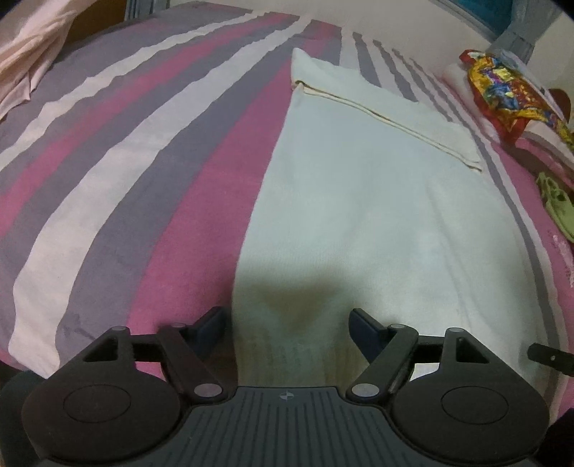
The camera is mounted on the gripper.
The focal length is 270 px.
Query: Is point (x=506, y=204) nearer to the camera than point (x=265, y=116), or the other way round? Answer in a sentence.
Result: Pretty sure it's point (x=265, y=116).
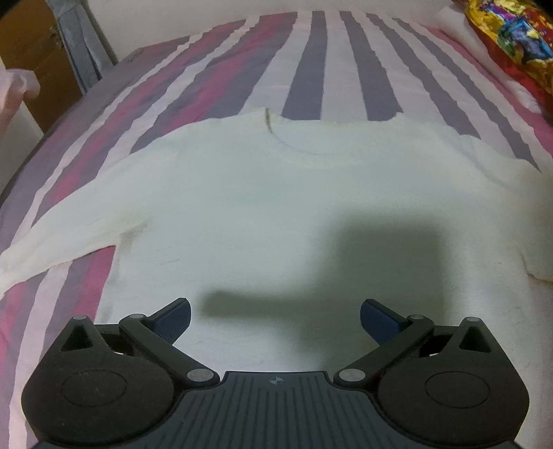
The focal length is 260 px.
Query: Is point (x=344, y=397) nearer to the camera than point (x=364, y=145), or the other way round? Answer in a sentence.
Result: Pretty sure it's point (x=344, y=397).
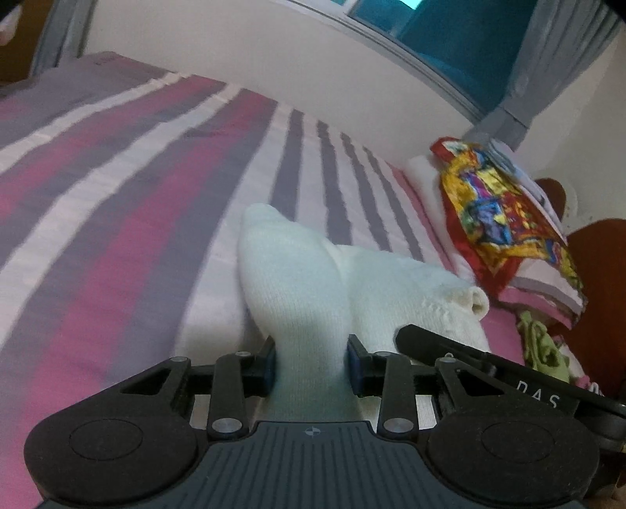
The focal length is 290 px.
Query: Is point (x=285, y=143) nearer to the camera than point (x=191, y=273), or the other way round? Answer in a sentence.
Result: Pretty sure it's point (x=191, y=273).
